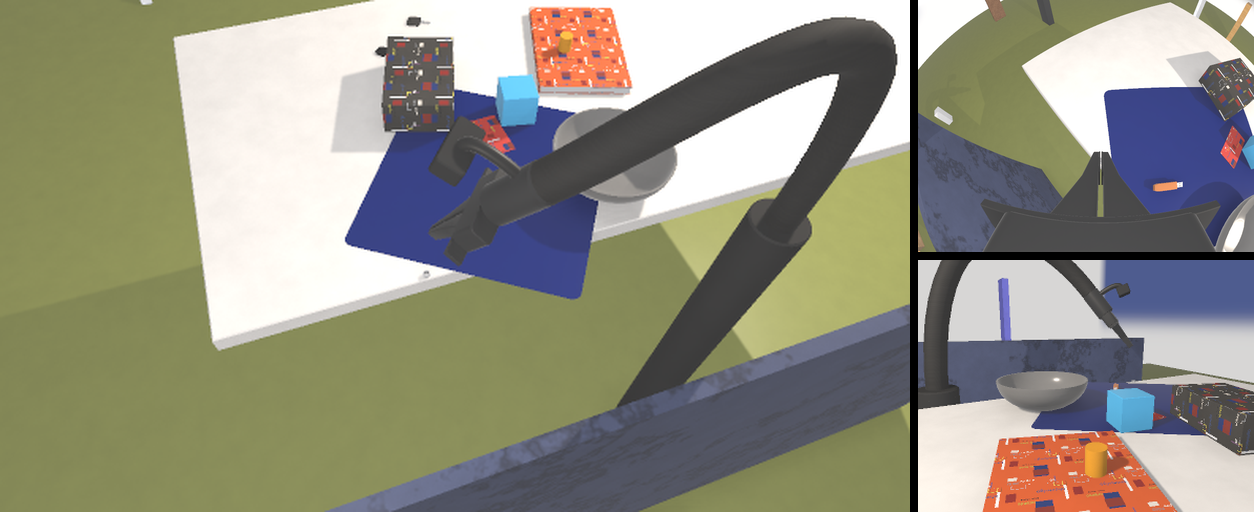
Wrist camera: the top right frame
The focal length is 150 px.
Homework: in the wrist camera image, how far above or below the gripper axis is the box @ (1230,87), in cm? 7.3 cm up.
how much to nudge the hand left or right for the box @ (1230,87)
Report lengths in cm. 27.2 cm to the right.
How much should the hand move in the plane at right angles to the fingers to point right at the plug, in cm? 10.4 cm to the right; 8.6 cm down.
The card is on the left or the right of the end effector? Right.
How far does the hand have to reach forward to get level with the box @ (1230,87), in cm? 12.4 cm.
